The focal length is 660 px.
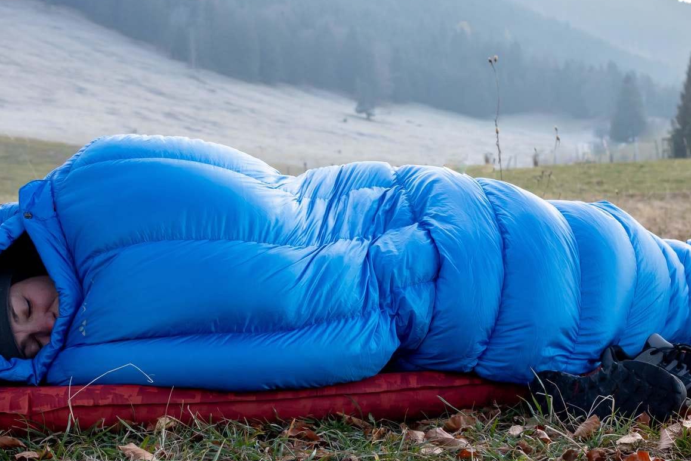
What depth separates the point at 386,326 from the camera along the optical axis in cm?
288

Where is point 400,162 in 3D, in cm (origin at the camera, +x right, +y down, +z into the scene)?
(285, -361, 3496)

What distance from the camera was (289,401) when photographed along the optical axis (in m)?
2.89

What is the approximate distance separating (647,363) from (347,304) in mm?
1267

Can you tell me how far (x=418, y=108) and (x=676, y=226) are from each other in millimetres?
53981

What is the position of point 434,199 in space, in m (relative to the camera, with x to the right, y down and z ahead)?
(0.41, -0.15, 3.16)

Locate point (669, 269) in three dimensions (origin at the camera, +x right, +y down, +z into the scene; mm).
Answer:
(1664, 197, 3530)

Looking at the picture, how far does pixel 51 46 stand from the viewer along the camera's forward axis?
5870 centimetres

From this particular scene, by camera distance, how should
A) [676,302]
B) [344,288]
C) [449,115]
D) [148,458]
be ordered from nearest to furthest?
[148,458]
[344,288]
[676,302]
[449,115]

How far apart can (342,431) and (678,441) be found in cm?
126

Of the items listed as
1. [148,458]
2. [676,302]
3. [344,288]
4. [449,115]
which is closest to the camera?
[148,458]

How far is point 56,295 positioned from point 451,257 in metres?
1.79

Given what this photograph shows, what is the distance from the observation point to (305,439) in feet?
8.98

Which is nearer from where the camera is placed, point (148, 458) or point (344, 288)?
point (148, 458)

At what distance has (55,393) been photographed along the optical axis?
2.75 meters

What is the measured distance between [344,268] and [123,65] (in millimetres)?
60979

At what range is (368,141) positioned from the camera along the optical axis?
143 ft

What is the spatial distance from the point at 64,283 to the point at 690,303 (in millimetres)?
3091

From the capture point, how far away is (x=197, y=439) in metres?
2.72

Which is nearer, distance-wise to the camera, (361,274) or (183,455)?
(183,455)

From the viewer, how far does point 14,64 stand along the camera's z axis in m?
51.7

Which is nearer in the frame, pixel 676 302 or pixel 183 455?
pixel 183 455

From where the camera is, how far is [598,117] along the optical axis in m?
70.3
